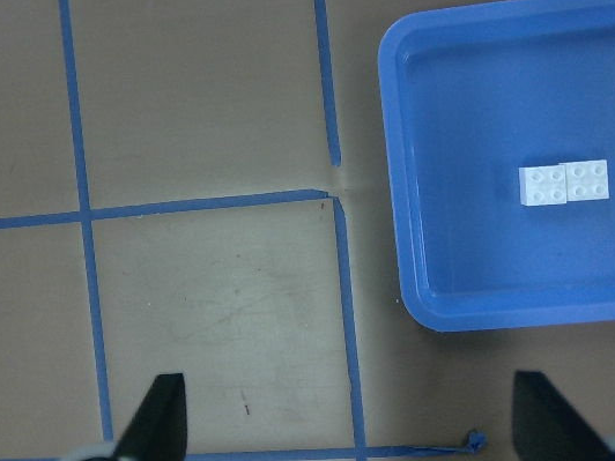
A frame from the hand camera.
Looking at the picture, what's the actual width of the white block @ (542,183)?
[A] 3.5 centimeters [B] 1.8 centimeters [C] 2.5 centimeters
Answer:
[A] 3.5 centimeters
